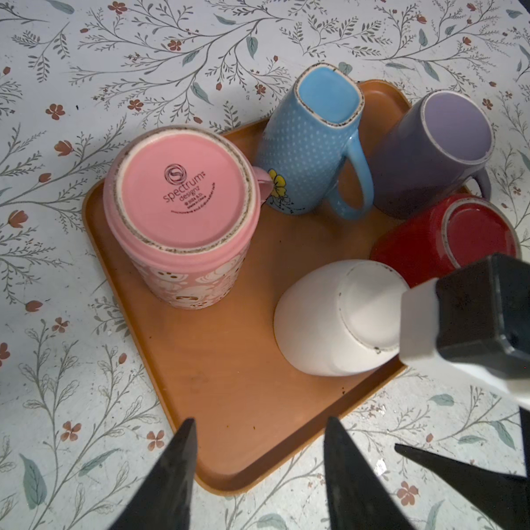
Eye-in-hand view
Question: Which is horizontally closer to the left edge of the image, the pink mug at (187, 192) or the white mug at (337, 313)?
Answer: the pink mug

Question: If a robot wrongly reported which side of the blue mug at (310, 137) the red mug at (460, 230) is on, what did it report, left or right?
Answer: left

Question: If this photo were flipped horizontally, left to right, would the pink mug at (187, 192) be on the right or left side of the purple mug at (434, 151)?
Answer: right

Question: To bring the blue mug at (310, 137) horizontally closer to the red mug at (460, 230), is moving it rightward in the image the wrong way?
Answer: no

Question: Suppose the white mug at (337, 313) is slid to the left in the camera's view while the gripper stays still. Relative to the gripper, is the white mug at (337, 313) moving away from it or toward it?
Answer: toward it

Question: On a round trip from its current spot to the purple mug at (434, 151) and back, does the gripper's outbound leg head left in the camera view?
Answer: no

